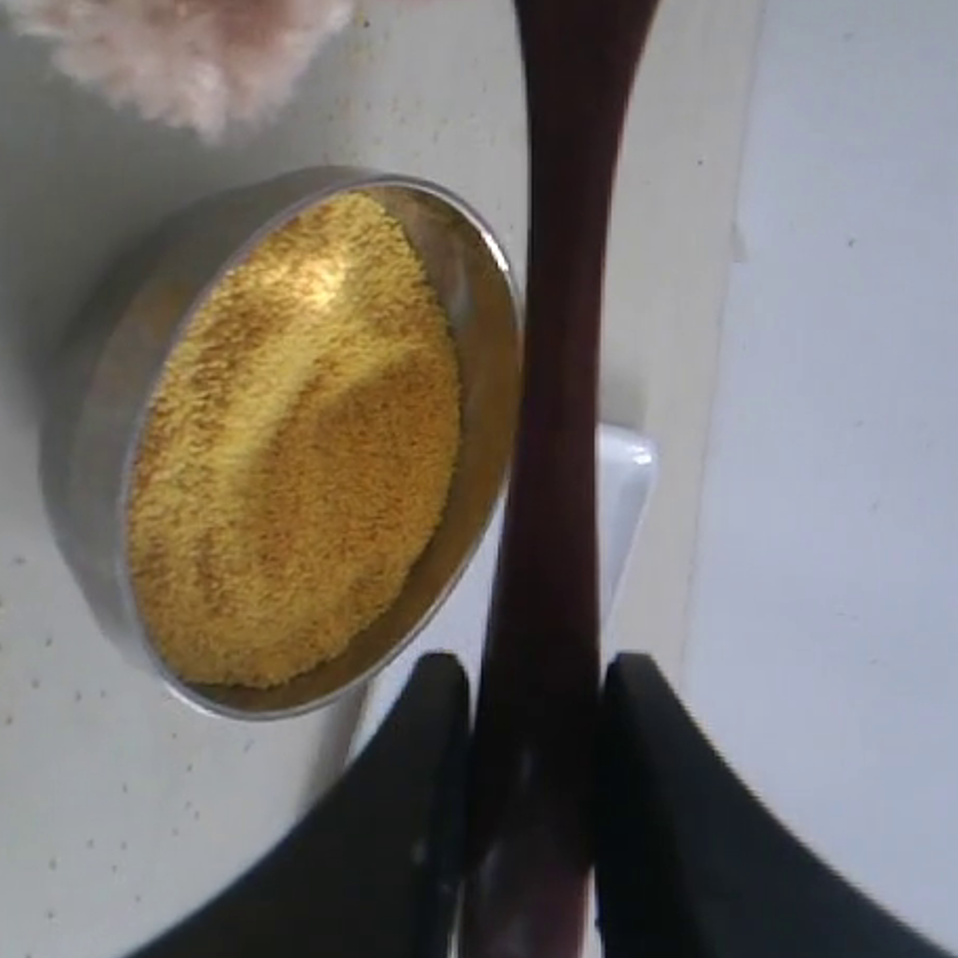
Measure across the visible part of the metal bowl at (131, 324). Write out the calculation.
Physical size ~ 13.1 cm
Edges: (236, 718), (317, 169)
Apparent size = sqrt((317 - 236)**2 + (718 - 169)**2) = 555 px
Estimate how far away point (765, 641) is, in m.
0.66
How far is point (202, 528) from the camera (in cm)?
24.5
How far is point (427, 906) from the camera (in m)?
0.07
